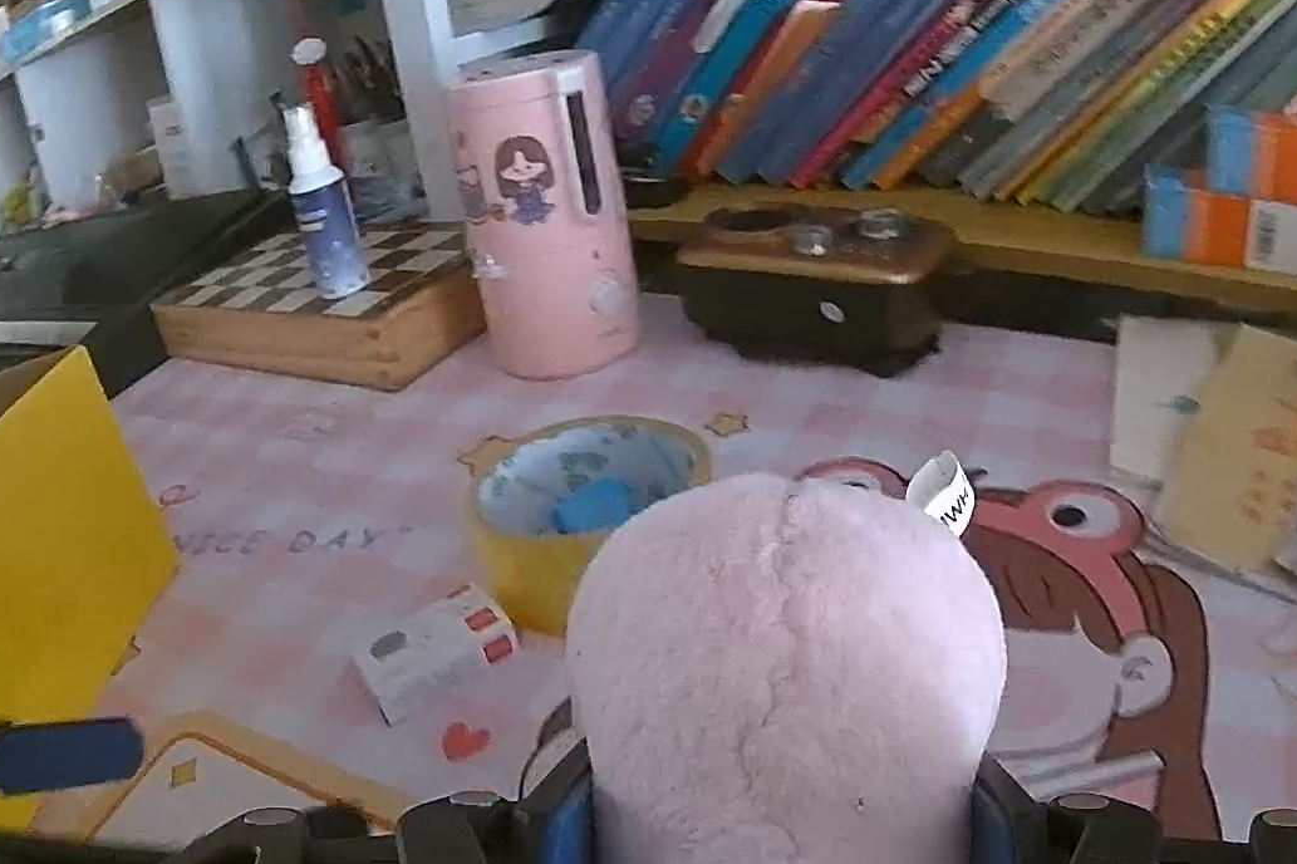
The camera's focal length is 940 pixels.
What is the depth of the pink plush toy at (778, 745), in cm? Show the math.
Actual size ≈ 4.9 cm
Edges: (590, 745), (984, 747)
Apparent size = √((984 - 590)² + (747 - 745)²) = 394 px
Distance from the camera = focal length · actual size / apparent size = 940 · 4.9 / 394 = 11.7 cm
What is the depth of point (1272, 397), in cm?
38.2
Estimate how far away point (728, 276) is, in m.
0.455
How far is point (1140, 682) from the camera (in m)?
0.282
